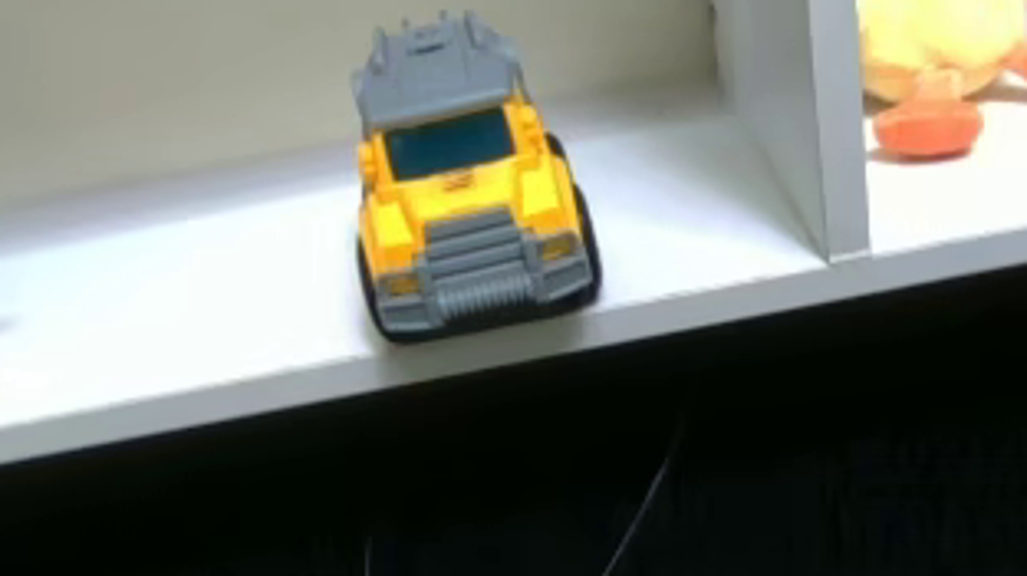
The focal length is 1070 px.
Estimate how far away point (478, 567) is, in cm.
36.2
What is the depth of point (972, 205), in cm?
30.9
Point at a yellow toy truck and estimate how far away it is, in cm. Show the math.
Pixel: (475, 255)
Edge pixels: (363, 192), (559, 151)
Span in the image = √((559 − 363)² + (192 − 151)²) = 200 px
Physical span ≈ 5.2 cm
Depth = focal length × physical span ÷ span in the image = 1070 × 5.2 ÷ 200 = 27.8 cm
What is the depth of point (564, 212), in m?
0.269
